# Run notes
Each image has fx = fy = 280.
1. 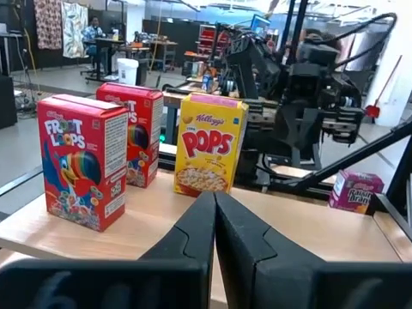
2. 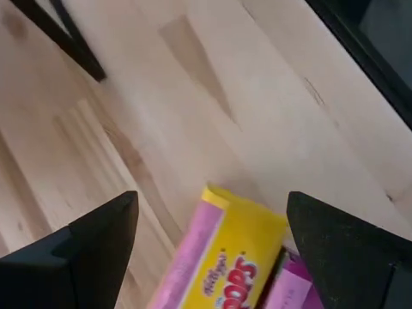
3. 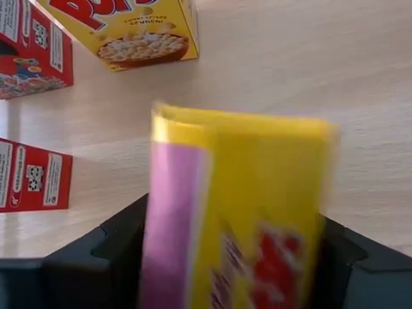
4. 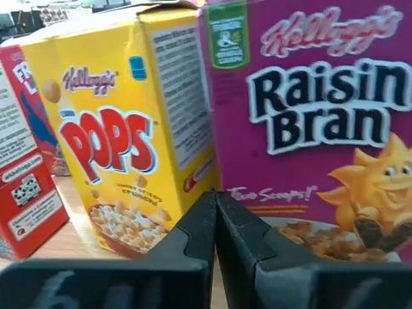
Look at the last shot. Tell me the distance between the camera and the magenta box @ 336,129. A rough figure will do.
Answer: around 9cm
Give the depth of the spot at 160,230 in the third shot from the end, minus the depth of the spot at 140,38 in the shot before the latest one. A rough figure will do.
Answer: 7cm
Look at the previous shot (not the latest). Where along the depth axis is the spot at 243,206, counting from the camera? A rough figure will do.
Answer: around 6cm
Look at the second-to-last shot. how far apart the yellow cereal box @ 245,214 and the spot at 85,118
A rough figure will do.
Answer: around 19cm
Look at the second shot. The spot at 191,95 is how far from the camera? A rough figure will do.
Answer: around 26cm
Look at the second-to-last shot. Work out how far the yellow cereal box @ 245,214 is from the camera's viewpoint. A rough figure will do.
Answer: around 6cm
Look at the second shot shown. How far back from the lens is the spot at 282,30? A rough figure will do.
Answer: around 27cm
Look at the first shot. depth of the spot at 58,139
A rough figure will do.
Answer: around 25cm
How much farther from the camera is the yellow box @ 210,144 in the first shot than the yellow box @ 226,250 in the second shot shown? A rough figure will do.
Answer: 21cm
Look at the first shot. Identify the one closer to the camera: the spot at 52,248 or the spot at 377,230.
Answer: the spot at 52,248
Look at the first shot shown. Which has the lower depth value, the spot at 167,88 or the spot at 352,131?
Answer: the spot at 352,131
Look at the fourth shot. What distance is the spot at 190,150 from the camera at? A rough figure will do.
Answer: around 12cm
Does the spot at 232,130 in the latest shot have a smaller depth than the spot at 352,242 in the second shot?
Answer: no
